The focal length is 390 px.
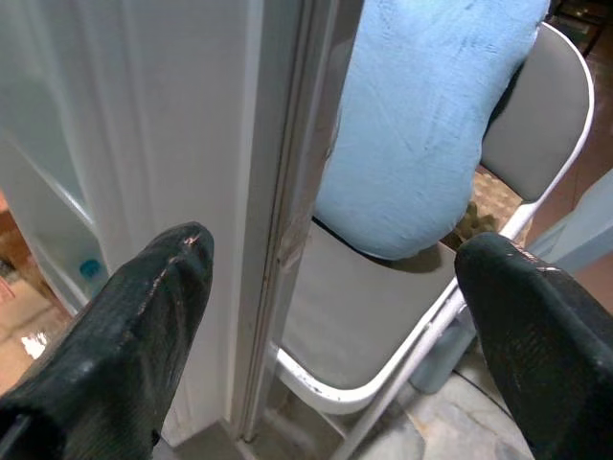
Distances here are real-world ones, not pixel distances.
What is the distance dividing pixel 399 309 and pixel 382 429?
433mm

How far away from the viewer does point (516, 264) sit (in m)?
0.080

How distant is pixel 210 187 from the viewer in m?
0.232

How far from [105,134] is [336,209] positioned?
460 millimetres

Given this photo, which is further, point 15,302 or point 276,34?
point 15,302

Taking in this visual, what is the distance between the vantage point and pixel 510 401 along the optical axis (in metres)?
0.078

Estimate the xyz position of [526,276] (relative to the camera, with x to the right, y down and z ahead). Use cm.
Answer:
(4.4, 1.0, 7.6)

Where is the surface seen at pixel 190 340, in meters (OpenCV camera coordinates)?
(-0.025, 0.025, 0.085)

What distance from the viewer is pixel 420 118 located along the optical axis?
52.6 cm

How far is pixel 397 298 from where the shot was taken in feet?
1.903

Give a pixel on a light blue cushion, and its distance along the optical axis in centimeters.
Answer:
[421,125], 52.7 centimeters

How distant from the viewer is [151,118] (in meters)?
0.185

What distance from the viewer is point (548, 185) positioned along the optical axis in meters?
0.517

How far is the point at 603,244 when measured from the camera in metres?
0.529

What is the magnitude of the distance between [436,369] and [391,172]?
1.775 feet

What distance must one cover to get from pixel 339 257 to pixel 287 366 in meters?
0.198

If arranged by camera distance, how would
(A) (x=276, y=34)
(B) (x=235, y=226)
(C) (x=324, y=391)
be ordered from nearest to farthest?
(A) (x=276, y=34), (B) (x=235, y=226), (C) (x=324, y=391)

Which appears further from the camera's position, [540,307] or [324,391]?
[324,391]
